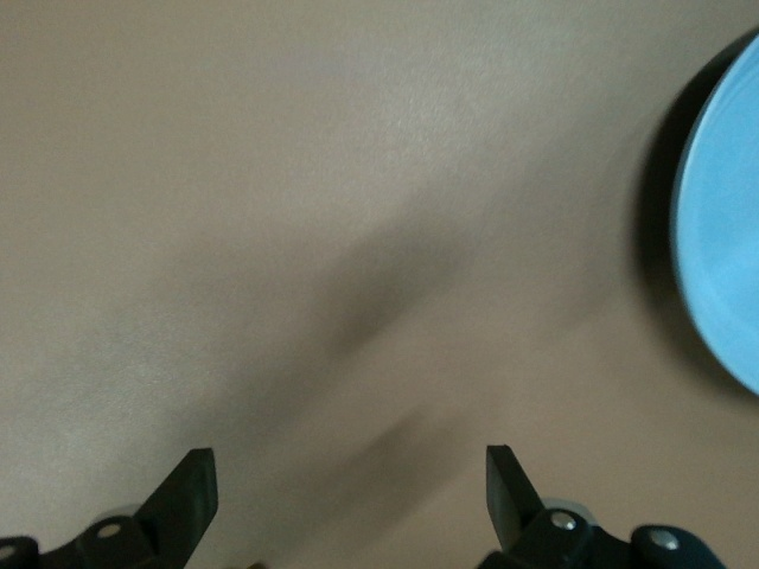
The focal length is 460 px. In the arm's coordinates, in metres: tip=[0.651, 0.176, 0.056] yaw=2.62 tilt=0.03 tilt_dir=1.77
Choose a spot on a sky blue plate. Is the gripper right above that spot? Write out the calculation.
Sky blue plate: at (715, 208)
Where the gripper would land: (355, 392)
Error right in the picture ≈ 0.169 m
Error up in the picture ≈ 0.087 m
Picture right, in the arm's axes = (cos(yaw), sin(yaw)) = (cos(2.62), sin(2.62)) = (-0.867, 0.498)
Picture up, in the arm's axes = (-sin(yaw), cos(yaw)) = (-0.498, -0.867)
Move = error right · picture right + error up · picture up = 0.169 · (-0.867, 0.498) + 0.087 · (-0.498, -0.867) = (-0.190, 0.009) m
Goal = tip + move = (0.651, 0.176) + (-0.190, 0.009) = (0.461, 0.185) m
Distance to move = √((-0.190)² + 0.009²) = 0.190 m
Lined up (within 0.02 m)? 0.190 ≥ 0.02, so no
